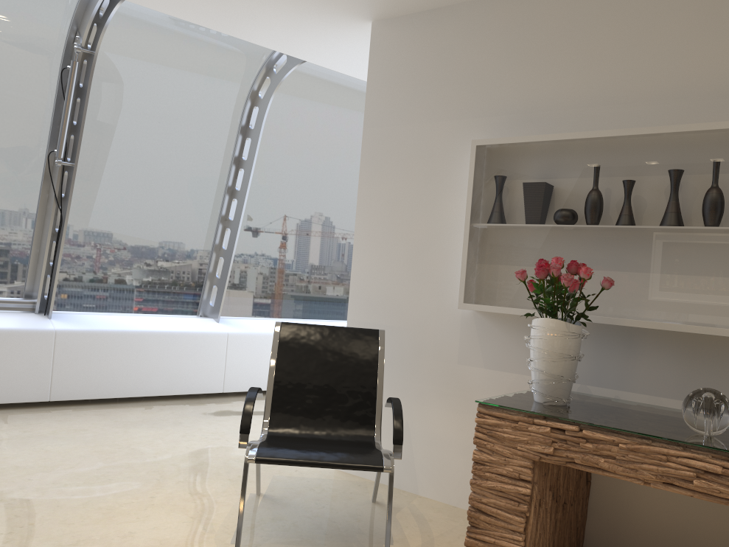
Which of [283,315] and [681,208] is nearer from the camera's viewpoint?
[681,208]

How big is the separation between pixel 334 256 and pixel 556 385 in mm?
4750

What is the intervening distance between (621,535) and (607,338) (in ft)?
3.09

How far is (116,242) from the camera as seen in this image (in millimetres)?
5840

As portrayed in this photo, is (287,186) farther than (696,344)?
Yes

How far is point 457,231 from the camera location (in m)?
3.77

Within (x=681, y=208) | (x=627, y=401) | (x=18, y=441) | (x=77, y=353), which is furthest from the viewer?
(x=77, y=353)

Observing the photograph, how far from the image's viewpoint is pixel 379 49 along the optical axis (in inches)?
165

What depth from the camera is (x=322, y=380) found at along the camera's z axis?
3.53 m

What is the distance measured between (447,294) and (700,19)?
185 centimetres

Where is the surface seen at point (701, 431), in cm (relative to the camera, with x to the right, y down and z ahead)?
(124, 58, 241)

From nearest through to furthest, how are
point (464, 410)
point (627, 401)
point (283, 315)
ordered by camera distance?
point (627, 401), point (464, 410), point (283, 315)

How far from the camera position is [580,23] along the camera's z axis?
11.2ft

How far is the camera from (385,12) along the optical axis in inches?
161

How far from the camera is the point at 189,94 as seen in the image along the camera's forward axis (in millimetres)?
5789

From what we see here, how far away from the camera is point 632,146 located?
120 inches

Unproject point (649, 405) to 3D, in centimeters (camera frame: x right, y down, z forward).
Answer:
(134, 62, 306)

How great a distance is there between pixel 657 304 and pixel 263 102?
4146 mm

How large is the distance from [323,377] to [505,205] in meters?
1.33

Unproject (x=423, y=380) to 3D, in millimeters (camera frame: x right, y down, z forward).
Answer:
(348, 628, 3852)

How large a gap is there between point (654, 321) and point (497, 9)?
195cm

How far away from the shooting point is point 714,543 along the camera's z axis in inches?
114

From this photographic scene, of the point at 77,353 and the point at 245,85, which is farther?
the point at 245,85
